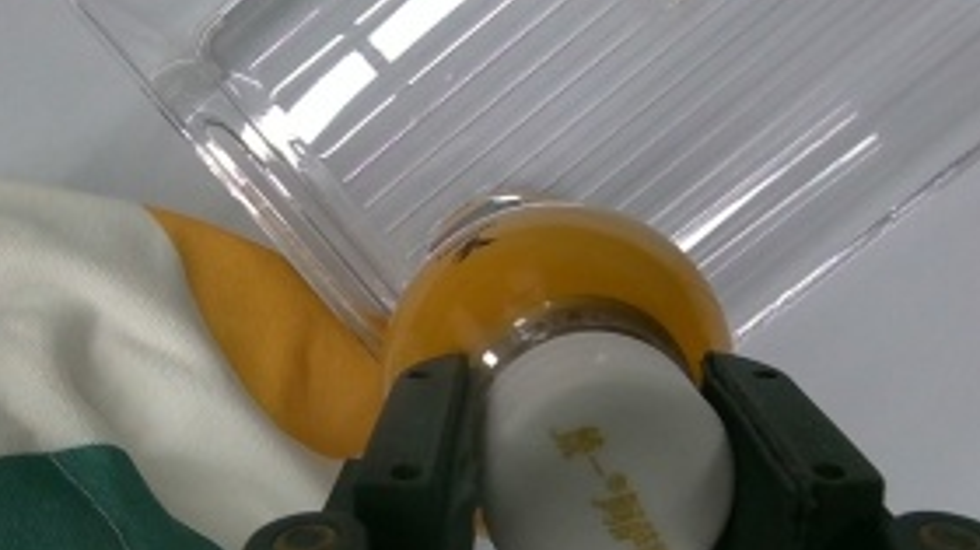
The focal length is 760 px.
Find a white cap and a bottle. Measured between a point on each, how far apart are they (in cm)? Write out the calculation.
White cap: at (603, 432), depth ≈ 8.6 cm
Bottle: at (554, 289), depth ≈ 11.2 cm
Offset in the image plane ≈ 1.9 cm
Depth offset = 11.2 - 8.6 = 2.6 cm
Total distance = √(offset in the image plane² + depth offset²) = √(1.9² + 2.6²) = 3.2 cm
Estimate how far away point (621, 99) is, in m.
0.24
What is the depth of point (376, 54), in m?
0.23
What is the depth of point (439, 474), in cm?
7.5
